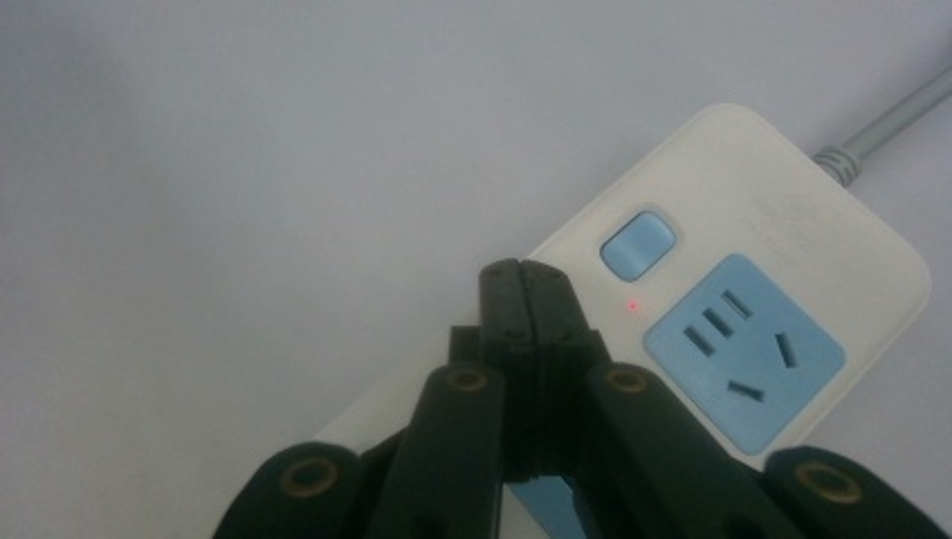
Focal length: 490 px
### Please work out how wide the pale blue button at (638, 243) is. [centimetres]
The span of the pale blue button at (638, 243) from edge to edge is 1.1 centimetres.

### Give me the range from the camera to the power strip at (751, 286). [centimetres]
The power strip at (751, 286) appears at a camera distance of 11.4 centimetres.

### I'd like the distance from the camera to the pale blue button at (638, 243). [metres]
Along the camera's viewing axis, the pale blue button at (638, 243) is 0.117 metres out.

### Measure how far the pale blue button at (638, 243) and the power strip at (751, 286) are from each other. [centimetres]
The vector from the pale blue button at (638, 243) to the power strip at (751, 286) has a length of 2.8 centimetres.

